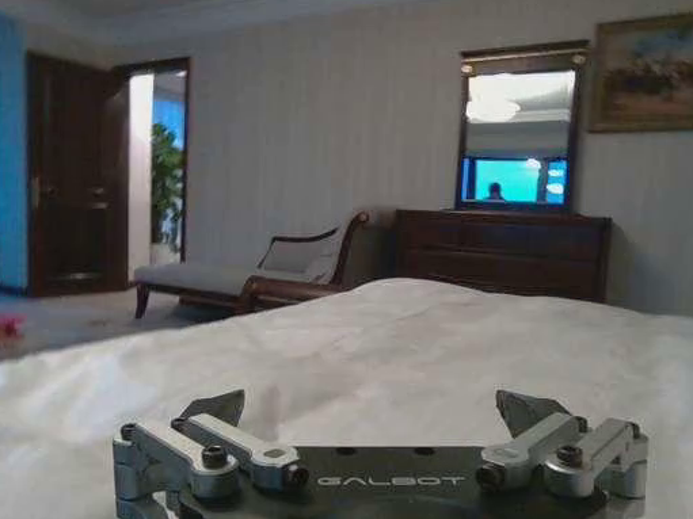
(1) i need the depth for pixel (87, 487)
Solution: ~0.33 m
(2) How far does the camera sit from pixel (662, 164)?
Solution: ~2.95 m
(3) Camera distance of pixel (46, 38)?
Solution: ~4.25 m
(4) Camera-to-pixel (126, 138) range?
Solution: ~4.85 m
